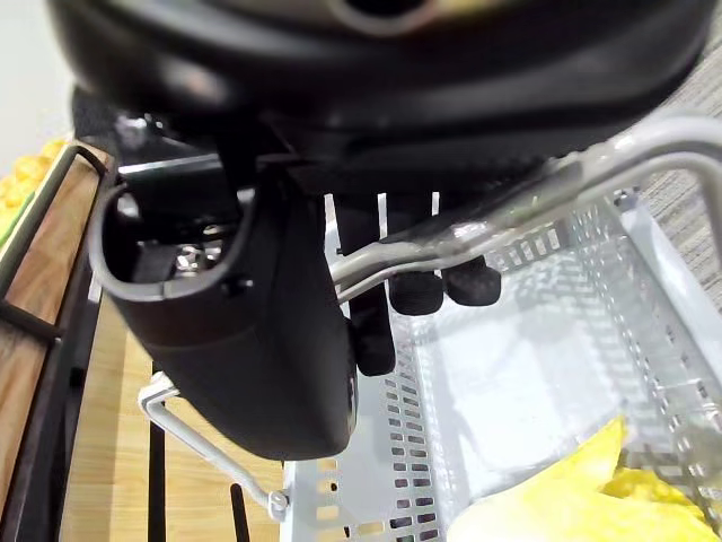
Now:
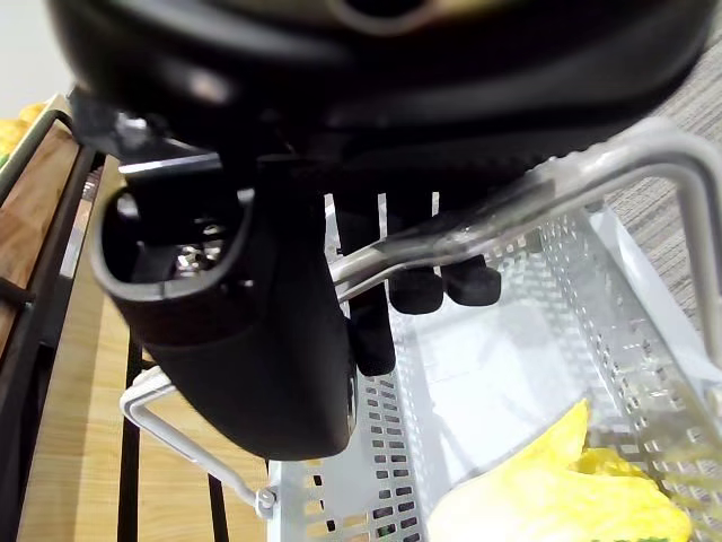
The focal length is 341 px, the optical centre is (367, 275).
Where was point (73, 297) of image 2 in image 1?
[100, 327]
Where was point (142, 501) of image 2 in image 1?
[172, 526]
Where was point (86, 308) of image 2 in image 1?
[112, 336]
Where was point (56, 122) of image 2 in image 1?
[77, 157]
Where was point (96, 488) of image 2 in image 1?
[128, 515]
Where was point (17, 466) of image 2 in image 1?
[52, 499]
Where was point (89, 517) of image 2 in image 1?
out of view
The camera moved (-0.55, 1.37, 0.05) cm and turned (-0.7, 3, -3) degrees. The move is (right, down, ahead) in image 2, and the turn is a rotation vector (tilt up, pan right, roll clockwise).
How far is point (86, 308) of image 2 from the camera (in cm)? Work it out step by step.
In image 1: (112, 336)
Lens distortion: small
With the camera's turn undone = (112, 336) rotated by (0.7, -3, 3) degrees = (81, 320)
Disparity in y = 320 − 308 = 12 px
Pixels from centre = 320 − 275 = 45 px
Depth = (focal length × move down − pixels from centre × move ahead) / disparity = (341 × 1.37 − 45 × 0.05) / 12 = (467.17 − 2.25) / 12 = 464.92 / 12 = 38.7 cm
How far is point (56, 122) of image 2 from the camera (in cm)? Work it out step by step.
In image 1: (77, 157)
Lens distortion: small
With the camera's turn undone = (77, 157) rotated by (0.7, -3, 3) degrees = (50, 130)
Disparity in y = 130 − 122 = 8 px, too small to triangulate
Estimated depth ≈ 54.4 cm
